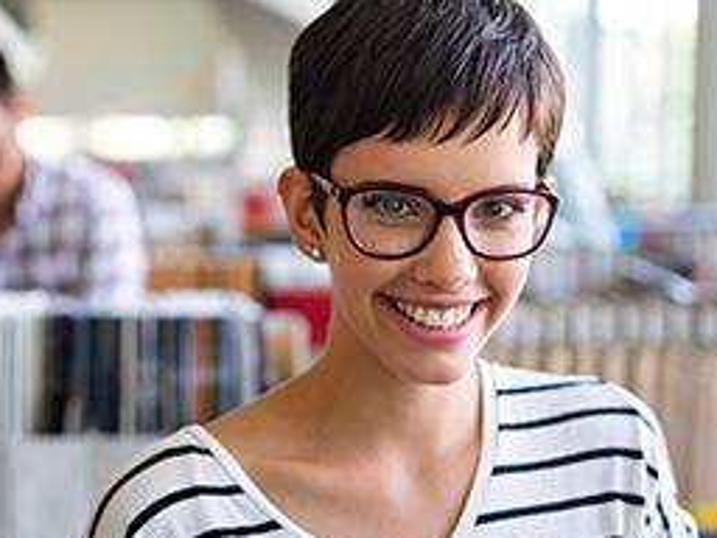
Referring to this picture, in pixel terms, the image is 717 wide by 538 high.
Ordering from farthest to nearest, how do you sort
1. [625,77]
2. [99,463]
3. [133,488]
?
[625,77] → [99,463] → [133,488]

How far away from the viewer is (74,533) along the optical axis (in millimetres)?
2752

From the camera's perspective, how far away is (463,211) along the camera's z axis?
110 cm

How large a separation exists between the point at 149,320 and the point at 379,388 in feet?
5.33

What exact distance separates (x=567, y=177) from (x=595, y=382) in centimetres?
420

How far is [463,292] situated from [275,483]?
0.21 meters

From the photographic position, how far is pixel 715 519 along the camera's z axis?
2939 millimetres

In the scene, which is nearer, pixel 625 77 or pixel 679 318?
pixel 679 318

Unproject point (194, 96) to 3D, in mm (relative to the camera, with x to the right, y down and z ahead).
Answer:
(-2094, -2197, 20572)

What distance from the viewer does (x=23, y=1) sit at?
21.1 m

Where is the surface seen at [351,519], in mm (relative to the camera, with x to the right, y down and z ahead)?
(-5, 184, 1174)

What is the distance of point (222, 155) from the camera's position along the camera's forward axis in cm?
2031

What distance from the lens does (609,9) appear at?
13.7 meters

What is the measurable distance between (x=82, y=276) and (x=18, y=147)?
1.03ft

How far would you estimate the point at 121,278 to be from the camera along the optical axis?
11.9ft

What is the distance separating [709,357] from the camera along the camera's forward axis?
2914 mm

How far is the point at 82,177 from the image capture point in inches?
141

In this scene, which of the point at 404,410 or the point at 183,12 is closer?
the point at 404,410

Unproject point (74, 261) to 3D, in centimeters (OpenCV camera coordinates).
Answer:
(-63, -2, 354)

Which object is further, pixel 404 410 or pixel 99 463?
pixel 99 463

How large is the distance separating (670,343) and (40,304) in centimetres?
117

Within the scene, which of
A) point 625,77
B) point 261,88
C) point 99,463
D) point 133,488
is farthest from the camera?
point 261,88

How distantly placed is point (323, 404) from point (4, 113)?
2.30 meters
